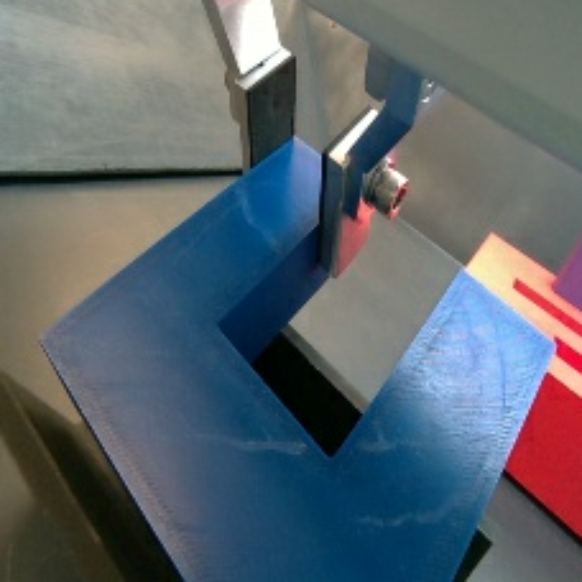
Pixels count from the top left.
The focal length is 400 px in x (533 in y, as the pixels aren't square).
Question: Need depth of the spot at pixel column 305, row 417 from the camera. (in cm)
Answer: Close to 14.1cm.

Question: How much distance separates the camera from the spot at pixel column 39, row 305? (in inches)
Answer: It's about 6.8in away.

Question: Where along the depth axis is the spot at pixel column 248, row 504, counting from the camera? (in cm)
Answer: Roughly 13.2cm.

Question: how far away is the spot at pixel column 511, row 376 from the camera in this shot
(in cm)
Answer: About 15.9cm from the camera.

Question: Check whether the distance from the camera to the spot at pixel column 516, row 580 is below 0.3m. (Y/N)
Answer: Y.

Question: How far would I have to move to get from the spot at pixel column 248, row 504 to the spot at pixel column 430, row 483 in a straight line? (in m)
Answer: My estimate is 0.062m.

